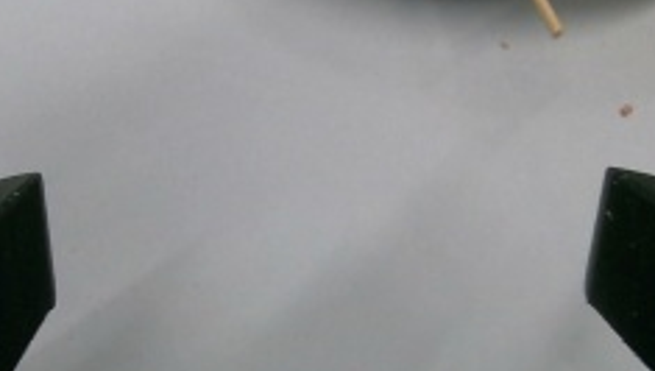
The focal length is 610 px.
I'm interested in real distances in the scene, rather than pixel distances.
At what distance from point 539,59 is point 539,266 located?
6.3cm

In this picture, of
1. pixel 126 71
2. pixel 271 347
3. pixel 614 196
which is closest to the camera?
pixel 614 196

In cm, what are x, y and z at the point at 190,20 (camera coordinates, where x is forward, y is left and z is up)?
(16.1, 3.8, 4.5)

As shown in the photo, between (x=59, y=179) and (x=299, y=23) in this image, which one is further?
(x=299, y=23)

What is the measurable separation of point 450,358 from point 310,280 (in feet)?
0.103

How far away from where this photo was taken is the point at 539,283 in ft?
0.446

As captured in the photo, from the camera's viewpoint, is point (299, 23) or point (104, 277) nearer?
point (104, 277)

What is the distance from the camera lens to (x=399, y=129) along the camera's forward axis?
0.499ft

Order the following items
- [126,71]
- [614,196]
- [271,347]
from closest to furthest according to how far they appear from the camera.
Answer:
[614,196], [271,347], [126,71]

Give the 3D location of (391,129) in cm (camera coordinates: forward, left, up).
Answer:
(15.2, -1.5, 1.4)

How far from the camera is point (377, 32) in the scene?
0.168 meters

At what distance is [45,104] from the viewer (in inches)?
5.56

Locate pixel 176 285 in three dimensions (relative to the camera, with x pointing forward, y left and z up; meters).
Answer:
(0.123, 0.031, -0.021)

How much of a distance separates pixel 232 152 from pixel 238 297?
36 millimetres

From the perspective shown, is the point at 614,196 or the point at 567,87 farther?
the point at 567,87

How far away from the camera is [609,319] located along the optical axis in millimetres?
97

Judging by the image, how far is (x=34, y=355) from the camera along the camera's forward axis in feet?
0.367

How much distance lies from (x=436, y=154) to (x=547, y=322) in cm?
4.4

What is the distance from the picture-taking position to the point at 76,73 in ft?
0.483

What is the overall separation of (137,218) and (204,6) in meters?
0.068

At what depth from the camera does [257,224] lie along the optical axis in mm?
133

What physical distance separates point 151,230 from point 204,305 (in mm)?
21

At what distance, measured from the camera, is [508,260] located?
0.138 metres
